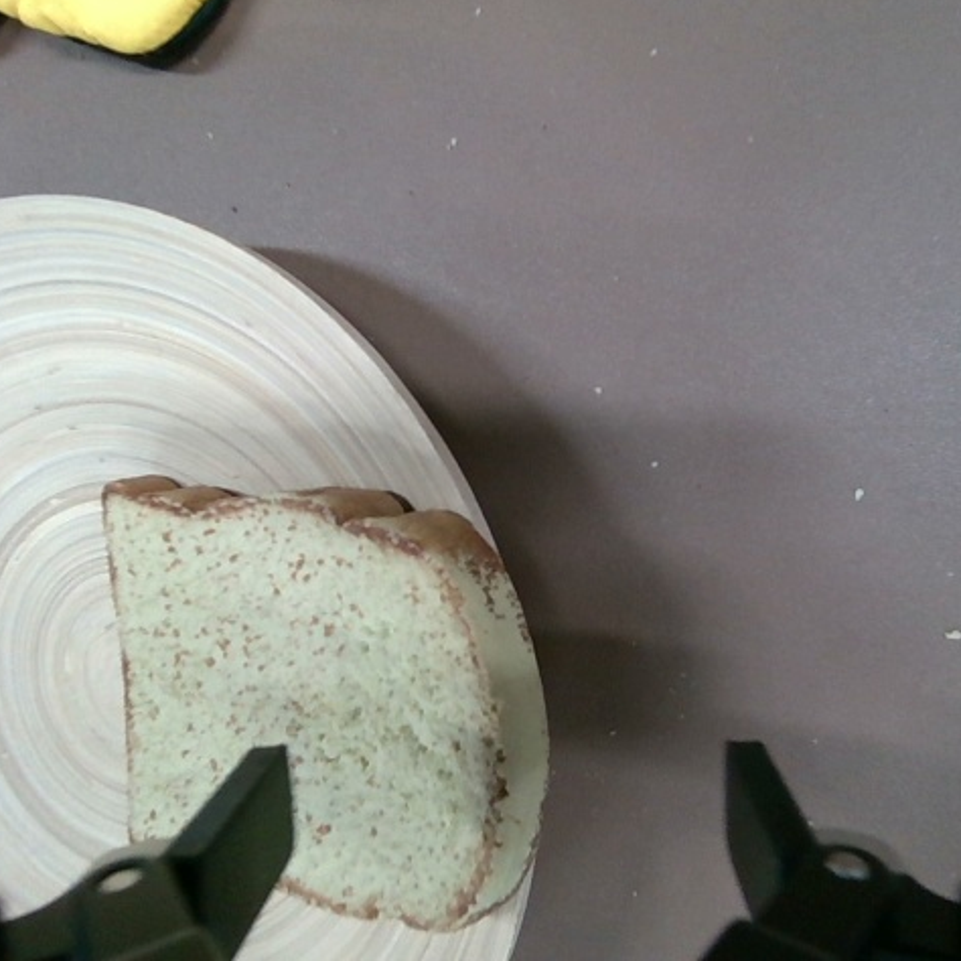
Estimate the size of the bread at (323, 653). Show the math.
Actual size: about 10.8 cm
Endpoints: (311, 902), (332, 489)
Size in the image = sqrt((332 - 311)^2 + (902 - 489)^2) = 414 px
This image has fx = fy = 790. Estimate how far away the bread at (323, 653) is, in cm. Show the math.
Distance from the camera = focal length * actual size / size in the image = 790 * 10.8 / 414 = 20.6 cm
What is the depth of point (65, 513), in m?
0.256
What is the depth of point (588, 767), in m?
0.230
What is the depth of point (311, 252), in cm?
24.4
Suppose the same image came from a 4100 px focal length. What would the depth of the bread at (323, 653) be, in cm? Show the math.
Distance from the camera = focal length * actual size / size in the image = 4100 * 10.8 / 414 = 107.0 cm
